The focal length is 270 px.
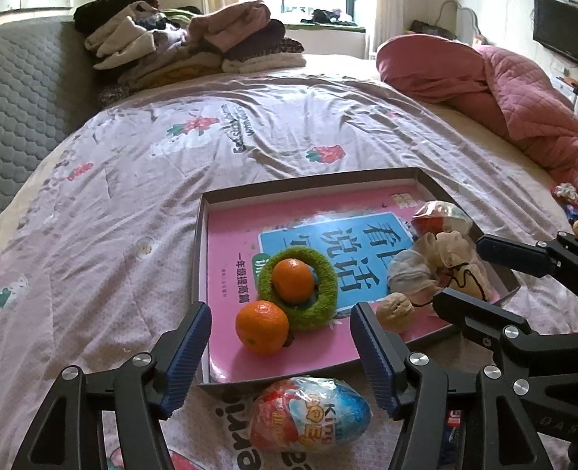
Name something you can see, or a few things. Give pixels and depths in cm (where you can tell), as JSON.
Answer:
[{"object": "walnut", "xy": [395, 312], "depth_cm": 19.0}, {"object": "small drawstring pouch", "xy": [425, 265], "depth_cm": 22.2}, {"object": "pink quilt", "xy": [503, 84]}, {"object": "foil toy egg", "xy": [309, 416], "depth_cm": 12.3}, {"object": "green fuzzy ring", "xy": [324, 287]}, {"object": "shallow dark tray", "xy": [309, 182], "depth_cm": 33.5}]

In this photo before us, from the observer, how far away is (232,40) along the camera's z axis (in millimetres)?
884

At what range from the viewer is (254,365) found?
190mm

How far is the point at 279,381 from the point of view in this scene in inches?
6.05

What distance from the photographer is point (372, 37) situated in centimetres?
219.1

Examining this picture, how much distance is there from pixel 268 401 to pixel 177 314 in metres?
0.128

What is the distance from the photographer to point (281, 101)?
1.997 ft

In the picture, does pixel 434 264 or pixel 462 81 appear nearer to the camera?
pixel 434 264

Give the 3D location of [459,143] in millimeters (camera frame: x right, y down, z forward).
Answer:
(367, -196, 462)

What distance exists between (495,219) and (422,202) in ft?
0.399

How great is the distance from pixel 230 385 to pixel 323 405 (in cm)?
6.5

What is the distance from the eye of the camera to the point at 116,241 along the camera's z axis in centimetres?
28.2

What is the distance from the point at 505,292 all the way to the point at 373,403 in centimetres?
18.2

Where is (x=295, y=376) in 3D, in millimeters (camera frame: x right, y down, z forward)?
(4, 92, 156)

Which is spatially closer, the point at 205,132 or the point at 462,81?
the point at 205,132

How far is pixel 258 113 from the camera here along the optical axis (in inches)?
21.54

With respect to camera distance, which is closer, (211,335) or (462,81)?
(211,335)

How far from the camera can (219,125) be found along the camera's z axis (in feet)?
1.671
